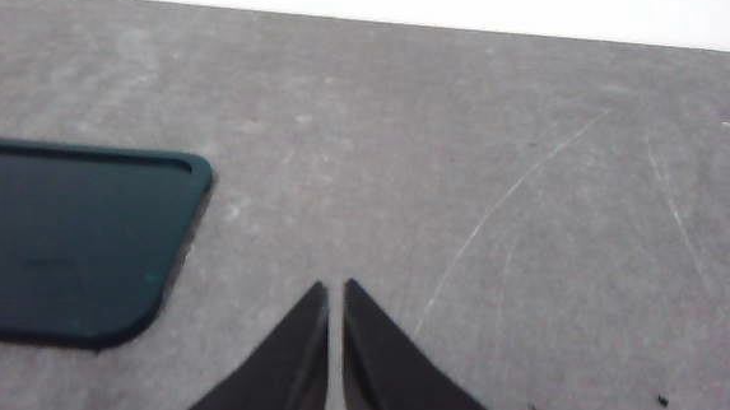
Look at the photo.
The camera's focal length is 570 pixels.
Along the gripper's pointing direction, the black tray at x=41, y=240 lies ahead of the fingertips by 0.177 m.
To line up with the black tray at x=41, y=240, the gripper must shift left.
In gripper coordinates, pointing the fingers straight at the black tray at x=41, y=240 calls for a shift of 0.160 m to the left and 0.082 m down.
